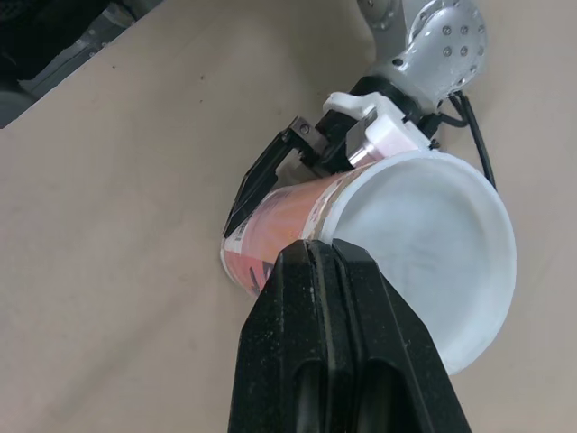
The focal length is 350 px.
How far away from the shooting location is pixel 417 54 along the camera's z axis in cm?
20.9

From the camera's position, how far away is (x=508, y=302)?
0.372 ft

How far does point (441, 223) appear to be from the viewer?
11.8 centimetres

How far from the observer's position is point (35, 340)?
199mm

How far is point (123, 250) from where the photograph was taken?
8.50 inches

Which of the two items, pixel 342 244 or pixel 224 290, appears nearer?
pixel 342 244

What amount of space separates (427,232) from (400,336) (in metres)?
0.066

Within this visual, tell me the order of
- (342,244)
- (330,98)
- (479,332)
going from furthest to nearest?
(330,98)
(479,332)
(342,244)

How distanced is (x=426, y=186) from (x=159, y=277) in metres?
0.174

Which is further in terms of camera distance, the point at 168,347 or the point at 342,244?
the point at 168,347

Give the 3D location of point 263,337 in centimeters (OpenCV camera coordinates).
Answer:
(-0.4, 2.1, 6.1)

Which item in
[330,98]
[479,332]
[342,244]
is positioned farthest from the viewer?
[330,98]

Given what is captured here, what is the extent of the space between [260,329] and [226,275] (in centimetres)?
17.8

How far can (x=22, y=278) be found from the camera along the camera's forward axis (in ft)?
0.653

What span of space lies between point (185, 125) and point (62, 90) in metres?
0.073

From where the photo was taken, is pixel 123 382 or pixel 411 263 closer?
pixel 411 263

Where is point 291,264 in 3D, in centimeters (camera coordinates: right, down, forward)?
(0.1, 1.0, 7.6)

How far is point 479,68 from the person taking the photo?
0.726 ft

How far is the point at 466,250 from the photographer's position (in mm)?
117

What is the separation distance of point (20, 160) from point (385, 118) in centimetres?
20.5

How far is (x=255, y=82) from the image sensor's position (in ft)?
0.808

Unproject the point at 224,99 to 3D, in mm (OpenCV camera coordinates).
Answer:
(-44, -79, 239)

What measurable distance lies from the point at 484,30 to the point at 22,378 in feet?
1.107
